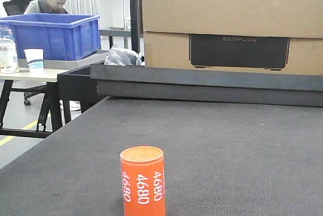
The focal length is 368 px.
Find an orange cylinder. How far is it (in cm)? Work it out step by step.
Location: (143, 188)
Edges: (123, 188), (164, 185)
Size in the image = sqrt((164 - 123)**2 + (188 - 185)**2) = 41 px
Real size ~ 4.4 cm
Depth = focal length * real size / size in the image = 368 * 4.4 / 41 = 39.5 cm
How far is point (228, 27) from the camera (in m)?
0.884
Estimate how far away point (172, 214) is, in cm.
43.1
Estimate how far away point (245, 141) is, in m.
0.673
